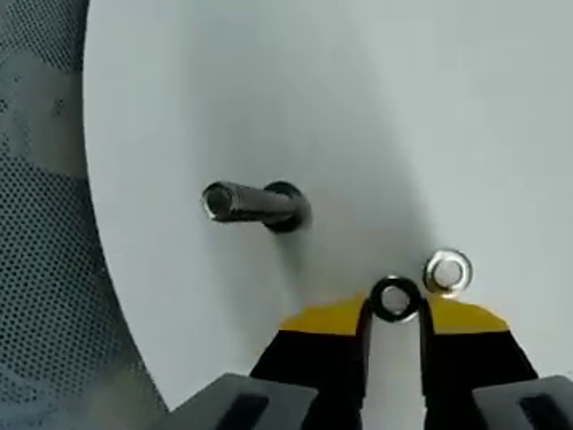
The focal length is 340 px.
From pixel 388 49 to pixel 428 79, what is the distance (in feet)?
0.07

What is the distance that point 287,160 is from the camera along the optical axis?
0.455 ft

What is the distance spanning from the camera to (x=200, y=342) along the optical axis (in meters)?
0.15

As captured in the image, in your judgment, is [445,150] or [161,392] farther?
[161,392]

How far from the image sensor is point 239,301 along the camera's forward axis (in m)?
0.14

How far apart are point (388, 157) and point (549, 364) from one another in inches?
4.85

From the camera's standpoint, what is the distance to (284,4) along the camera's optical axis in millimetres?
141

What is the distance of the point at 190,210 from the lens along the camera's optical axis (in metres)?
0.15

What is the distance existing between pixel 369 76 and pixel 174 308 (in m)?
0.14

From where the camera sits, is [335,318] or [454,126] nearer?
[335,318]

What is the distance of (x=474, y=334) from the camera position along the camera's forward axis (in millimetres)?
78

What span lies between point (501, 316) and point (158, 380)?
167 mm

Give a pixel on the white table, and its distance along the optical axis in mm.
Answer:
(565,86), 107 mm

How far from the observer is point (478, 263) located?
120 millimetres

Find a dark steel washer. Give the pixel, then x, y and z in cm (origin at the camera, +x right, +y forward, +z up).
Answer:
(396,300), at (4.1, 12.6, -3.5)

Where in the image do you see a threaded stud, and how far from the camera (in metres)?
[251,202], 0.093 metres

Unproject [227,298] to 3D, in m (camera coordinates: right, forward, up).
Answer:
(-0.027, 0.146, -0.037)

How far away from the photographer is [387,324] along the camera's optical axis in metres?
0.13

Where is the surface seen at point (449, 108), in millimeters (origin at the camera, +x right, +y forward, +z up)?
(66, 122, 43)

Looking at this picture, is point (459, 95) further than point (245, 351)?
No
